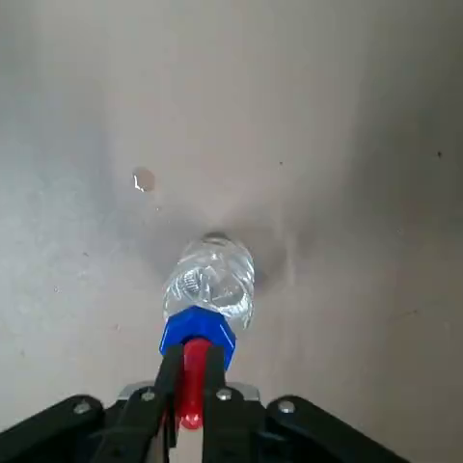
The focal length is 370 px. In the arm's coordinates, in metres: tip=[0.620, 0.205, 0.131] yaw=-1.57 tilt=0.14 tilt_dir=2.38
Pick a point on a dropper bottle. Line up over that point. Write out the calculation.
Dropper bottle: pixel (208, 280)
Where the gripper would land: (202, 343)
Offset right in the image: about -0.002 m
Offset up in the image: about 0.015 m
Image right, in the arm's axes = (cos(yaw), sin(yaw)) = (cos(-1.57), sin(-1.57)) = (0.001, -1.000)
Image up, in the arm's axes = (-sin(yaw), cos(yaw)) = (1.000, 0.001)
Move = offset right * image right + offset up * image up = -0.002 * (0.001, -1.000) + 0.015 * (1.000, 0.001) = (0.015, 0.002) m
New position = tip + move = (0.620, 0.205) + (0.015, 0.002) = (0.635, 0.207) m
Distance to move = sqrt(0.015^2 + 0.002^2) = 0.015 m
Lined up to begin with (within 0.02 m)? 0.015 < 0.02, so yes
